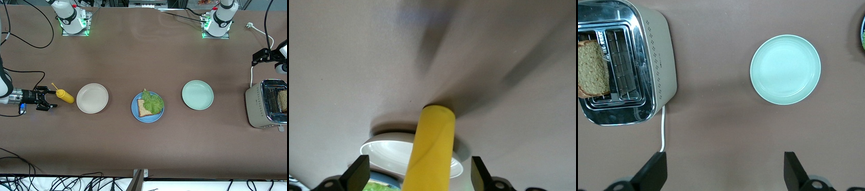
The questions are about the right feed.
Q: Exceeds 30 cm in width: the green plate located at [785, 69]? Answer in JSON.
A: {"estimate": false}
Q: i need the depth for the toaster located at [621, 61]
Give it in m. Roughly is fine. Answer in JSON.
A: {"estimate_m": 0.40}
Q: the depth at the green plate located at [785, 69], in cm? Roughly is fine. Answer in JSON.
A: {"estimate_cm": 57}
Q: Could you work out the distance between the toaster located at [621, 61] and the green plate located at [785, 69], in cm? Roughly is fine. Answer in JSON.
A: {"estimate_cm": 41}
